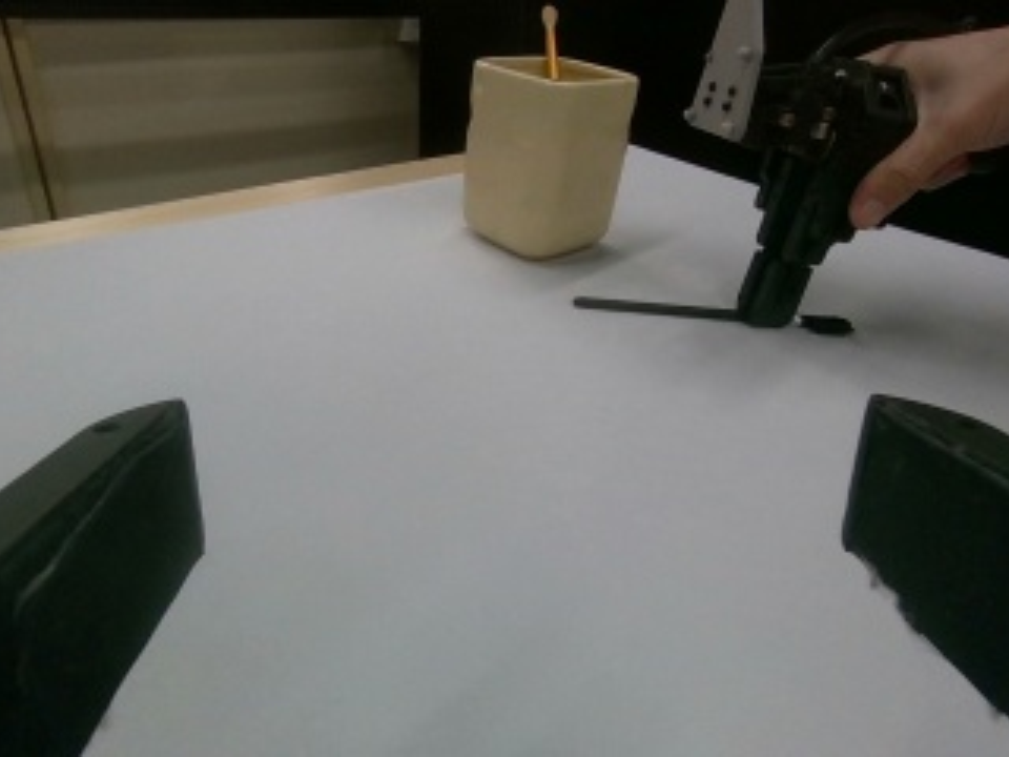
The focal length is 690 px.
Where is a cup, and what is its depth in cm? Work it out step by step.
Position in the image: (550, 130)
Opposite edges: (533, 258), (555, 79)
Apparent span = sqrt((555 - 533)^2 + (258 - 79)^2) = 180 px
True span: about 10.5 cm
Distance from the camera = focal length * true span / apparent span = 690 * 10.5 / 180 = 40.2 cm
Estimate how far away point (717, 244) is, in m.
0.495
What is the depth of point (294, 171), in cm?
167.8
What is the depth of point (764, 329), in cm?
38.9
